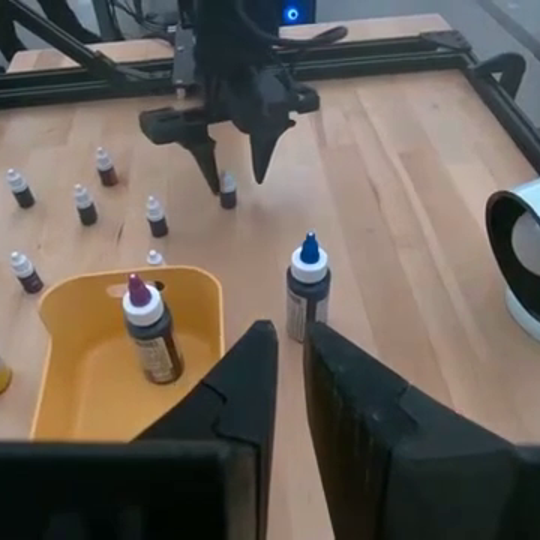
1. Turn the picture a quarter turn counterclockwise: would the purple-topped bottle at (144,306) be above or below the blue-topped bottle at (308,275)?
below
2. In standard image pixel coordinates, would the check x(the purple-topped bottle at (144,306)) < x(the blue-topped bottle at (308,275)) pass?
yes
